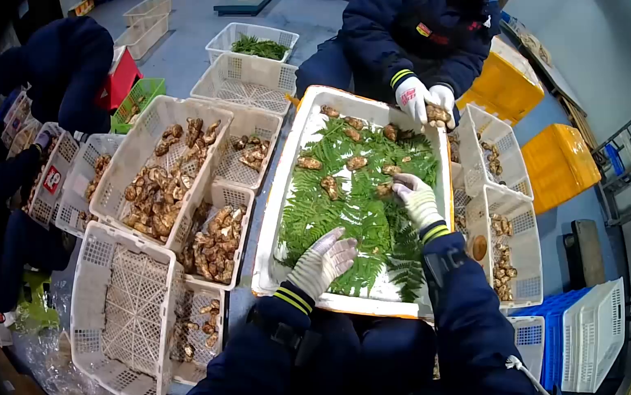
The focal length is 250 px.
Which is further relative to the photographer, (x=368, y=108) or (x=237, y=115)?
(x=237, y=115)

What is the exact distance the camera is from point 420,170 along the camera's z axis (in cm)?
71.3

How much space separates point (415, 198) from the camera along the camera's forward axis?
1.638 ft

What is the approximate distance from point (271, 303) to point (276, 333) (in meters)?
0.052

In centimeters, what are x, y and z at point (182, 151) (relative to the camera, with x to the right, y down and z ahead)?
(-51.2, -17.8, 84.6)

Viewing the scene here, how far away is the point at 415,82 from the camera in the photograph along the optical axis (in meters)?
0.588

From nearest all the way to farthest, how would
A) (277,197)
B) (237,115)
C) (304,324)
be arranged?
(304,324) → (277,197) → (237,115)

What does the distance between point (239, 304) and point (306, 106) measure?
0.717 meters

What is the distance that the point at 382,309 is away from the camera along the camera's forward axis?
46.3 cm

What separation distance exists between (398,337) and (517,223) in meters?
0.909

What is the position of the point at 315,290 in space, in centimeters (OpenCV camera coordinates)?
(-0.2, 17.0, 43.4)

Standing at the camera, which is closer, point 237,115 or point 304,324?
point 304,324

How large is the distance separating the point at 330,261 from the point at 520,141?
1492 mm

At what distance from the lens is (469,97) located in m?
1.160

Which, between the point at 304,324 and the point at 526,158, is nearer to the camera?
the point at 304,324

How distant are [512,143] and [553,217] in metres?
0.910

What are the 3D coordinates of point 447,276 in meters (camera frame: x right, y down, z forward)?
(0.233, 0.142, 0.385)

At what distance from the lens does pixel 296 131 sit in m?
0.614

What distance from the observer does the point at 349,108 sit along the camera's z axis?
0.738 meters

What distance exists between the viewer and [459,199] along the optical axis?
1.146 m

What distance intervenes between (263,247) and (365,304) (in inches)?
9.23

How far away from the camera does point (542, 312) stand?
0.708 m

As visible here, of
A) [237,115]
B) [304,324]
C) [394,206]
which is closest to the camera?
[304,324]
